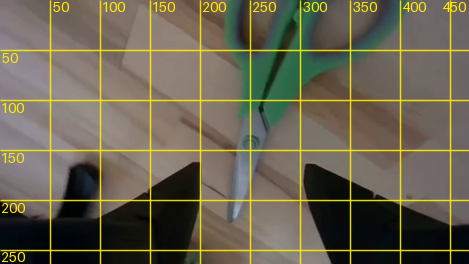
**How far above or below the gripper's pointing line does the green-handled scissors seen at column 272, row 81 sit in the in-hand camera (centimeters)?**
up 3.8 cm

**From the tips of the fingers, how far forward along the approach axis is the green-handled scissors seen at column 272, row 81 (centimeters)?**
approximately 3.7 cm

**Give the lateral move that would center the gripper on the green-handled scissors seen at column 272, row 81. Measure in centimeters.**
right 1.0 cm

